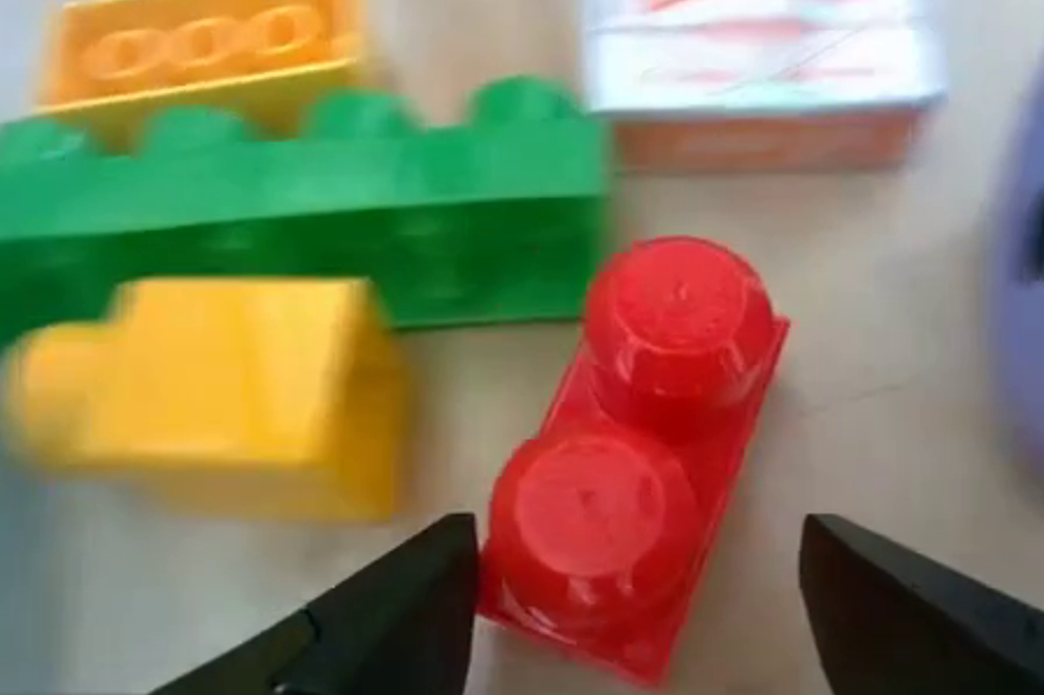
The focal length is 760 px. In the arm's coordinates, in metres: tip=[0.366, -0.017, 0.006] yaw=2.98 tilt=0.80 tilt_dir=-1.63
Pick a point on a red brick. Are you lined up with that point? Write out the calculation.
Red brick: pixel (635, 456)
Going straight down, the gripper lands at: (651, 549)
Gap right in the image ≈ -0.001 m
Gap up in the image ≈ 0.007 m
Image right, in the arm's axes = (cos(yaw), sin(yaw)) = (cos(2.98), sin(2.98)) = (-0.987, 0.161)
Image up, in the arm's axes = (-sin(yaw), cos(yaw)) = (-0.161, -0.987)
Move = gap right × image right + gap up × image up = -0.001 × (-0.987, 0.161) + 0.007 × (-0.161, -0.987) = (0.000, -0.007) m
Target = tip + move = (0.366, -0.017) + (0.000, -0.007) = (0.366, -0.024) m
Length of the move = √(0.000² + (-0.007)²) = 0.007 m
Lined up (within 0.02 m)? 0.007 < 0.02, so yes
